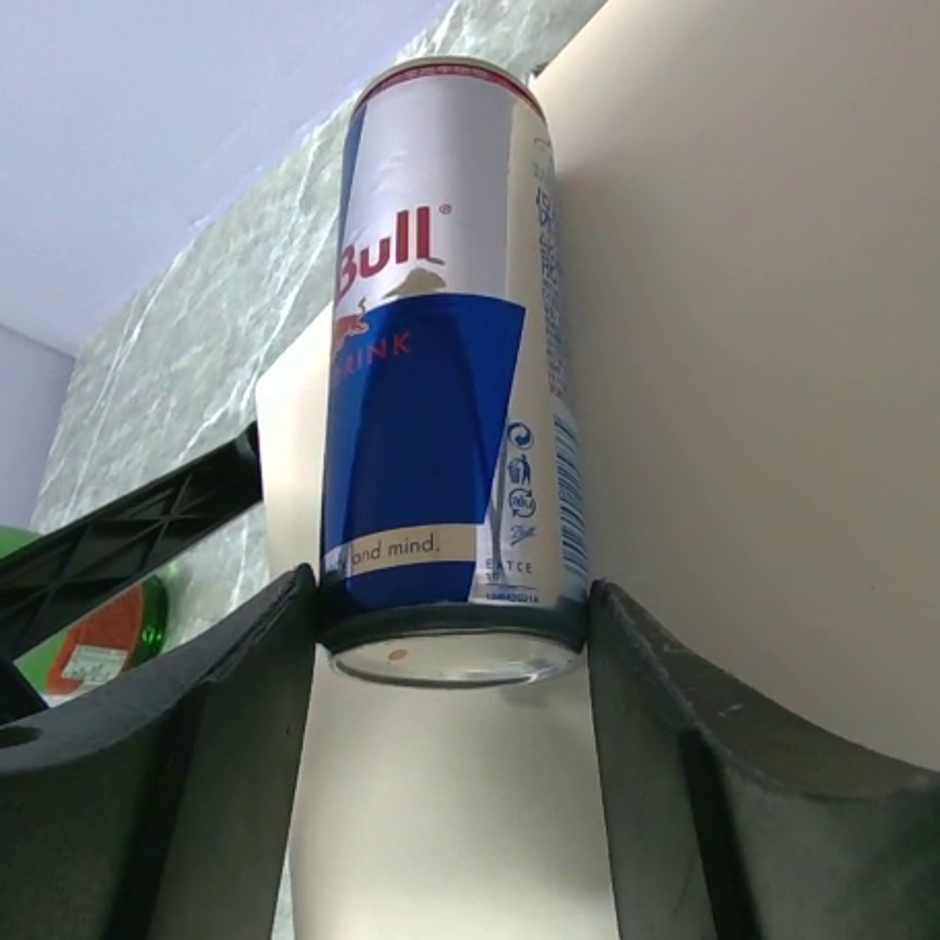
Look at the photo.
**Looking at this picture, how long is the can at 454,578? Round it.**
13cm

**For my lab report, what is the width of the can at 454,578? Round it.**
4cm

